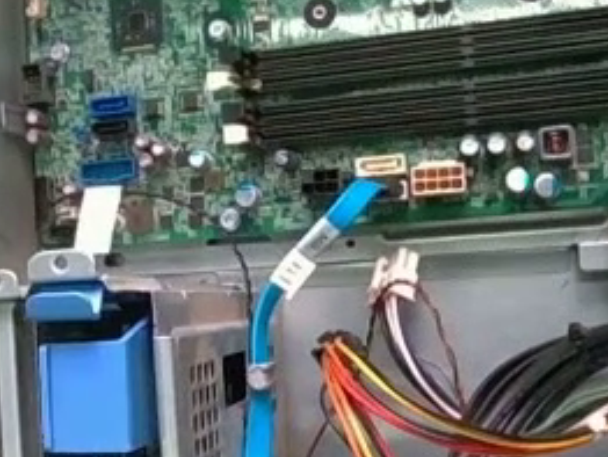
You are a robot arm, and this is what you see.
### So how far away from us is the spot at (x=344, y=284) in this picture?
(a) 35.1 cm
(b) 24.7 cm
a

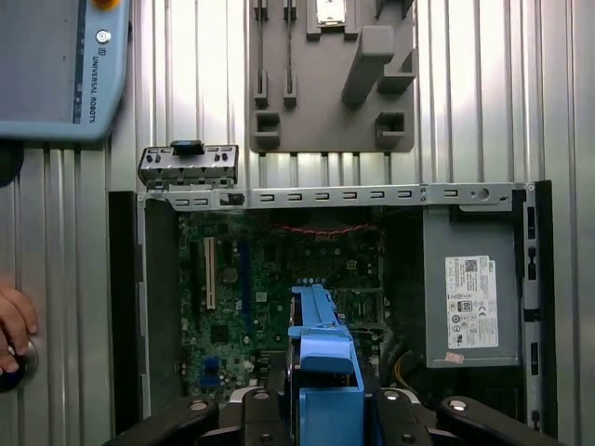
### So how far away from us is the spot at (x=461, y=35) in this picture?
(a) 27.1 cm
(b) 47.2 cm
b

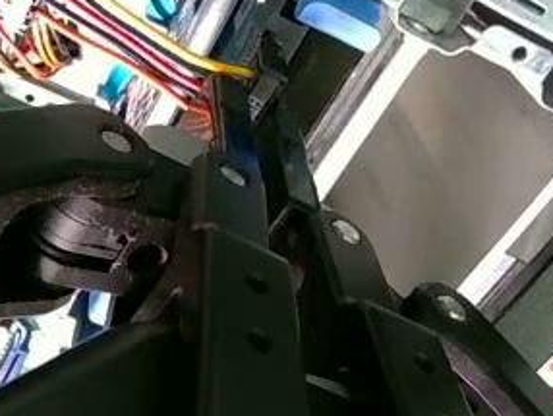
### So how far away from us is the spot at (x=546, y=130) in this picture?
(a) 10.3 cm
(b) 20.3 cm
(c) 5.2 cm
b

